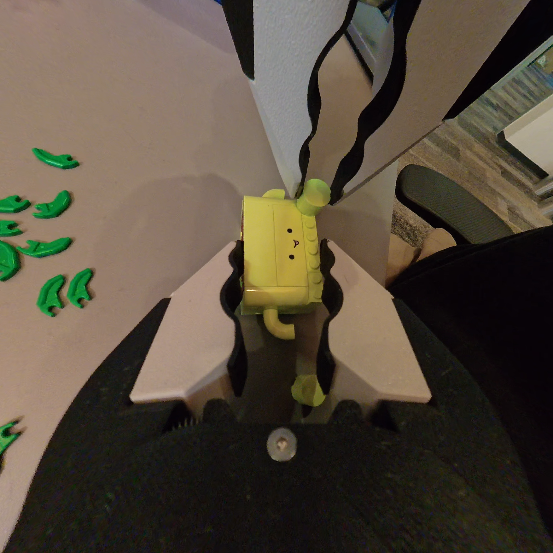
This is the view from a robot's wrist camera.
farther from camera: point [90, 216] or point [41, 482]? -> point [90, 216]
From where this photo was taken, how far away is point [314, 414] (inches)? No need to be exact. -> 6
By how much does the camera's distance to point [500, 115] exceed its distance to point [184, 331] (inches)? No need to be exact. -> 96
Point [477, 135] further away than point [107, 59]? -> yes
